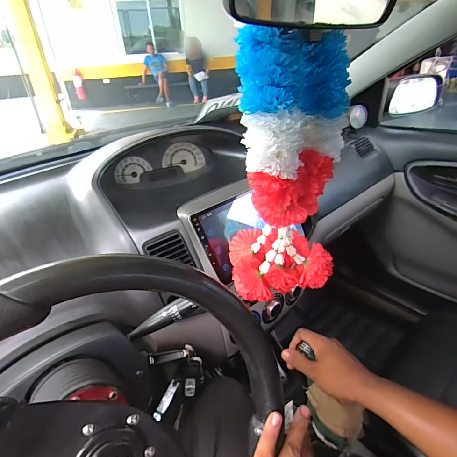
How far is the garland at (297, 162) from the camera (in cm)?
41.3
